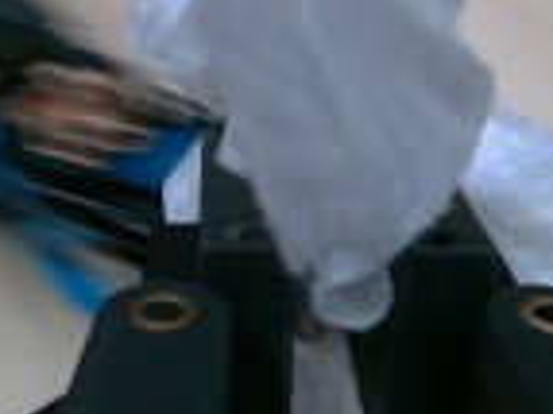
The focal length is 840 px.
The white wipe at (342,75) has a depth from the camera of 84 mm.
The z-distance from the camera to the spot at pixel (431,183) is 86 mm.
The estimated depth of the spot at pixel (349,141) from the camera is 85 mm.
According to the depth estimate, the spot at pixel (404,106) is 87 mm from the camera.
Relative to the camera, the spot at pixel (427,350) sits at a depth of 80 mm.
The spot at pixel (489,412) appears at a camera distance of 75 mm.
